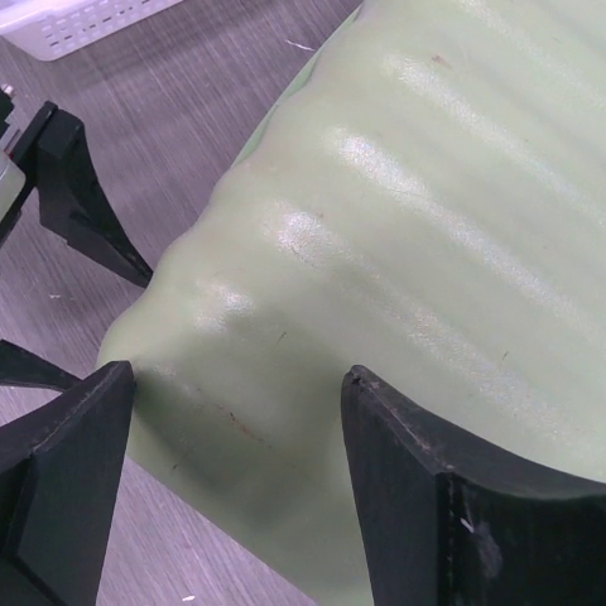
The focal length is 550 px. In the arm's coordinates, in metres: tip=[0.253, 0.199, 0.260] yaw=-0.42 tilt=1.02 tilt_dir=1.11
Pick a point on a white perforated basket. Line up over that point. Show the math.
White perforated basket: pixel (48, 25)
Going straight down, the gripper lands at: (232, 376)
Error right in the image ≈ -0.110 m
Error up in the image ≈ 0.226 m
Image right, in the arm's axes = (cos(yaw), sin(yaw)) = (cos(-0.42), sin(-0.42)) = (0.913, -0.408)
Image up, in the arm's axes = (-sin(yaw), cos(yaw)) = (0.408, 0.913)
Move = error right × image right + error up × image up = -0.110 × (0.913, -0.408) + 0.226 × (0.408, 0.913) = (-0.008, 0.251) m
Goal = tip + move = (0.253, 0.199) + (-0.008, 0.251) = (0.245, 0.450) m
Length of the move = √((-0.008)² + 0.251²) = 0.251 m
Lined up to begin with (within 0.02 m)? 0.251 ≥ 0.02, so no
